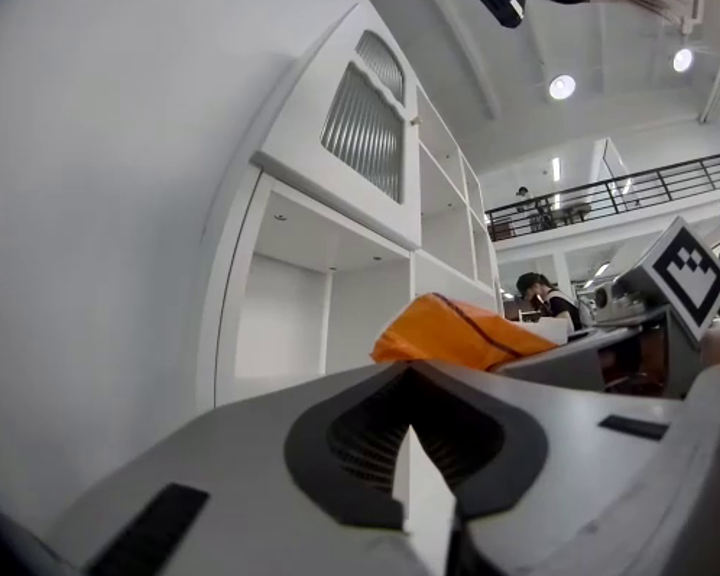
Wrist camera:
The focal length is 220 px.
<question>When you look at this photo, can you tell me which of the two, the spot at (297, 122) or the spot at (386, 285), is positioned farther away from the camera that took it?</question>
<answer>The spot at (386, 285).</answer>
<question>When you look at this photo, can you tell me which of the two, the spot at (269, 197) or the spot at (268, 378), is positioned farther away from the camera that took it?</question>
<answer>The spot at (268, 378).</answer>
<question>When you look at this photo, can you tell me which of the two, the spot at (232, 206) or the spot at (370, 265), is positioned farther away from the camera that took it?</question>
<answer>The spot at (370, 265).</answer>
